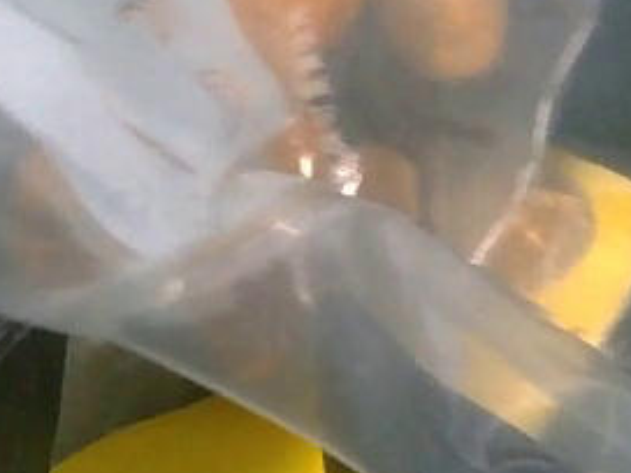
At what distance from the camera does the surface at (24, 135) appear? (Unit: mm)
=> 146 millimeters
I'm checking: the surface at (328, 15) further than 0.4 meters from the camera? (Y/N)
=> N
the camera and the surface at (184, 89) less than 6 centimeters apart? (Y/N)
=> N
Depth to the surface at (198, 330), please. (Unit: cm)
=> 16.0 centimeters
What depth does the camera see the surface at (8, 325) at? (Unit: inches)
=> 5.0 inches
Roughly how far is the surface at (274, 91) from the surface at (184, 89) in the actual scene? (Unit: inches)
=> 0.6 inches
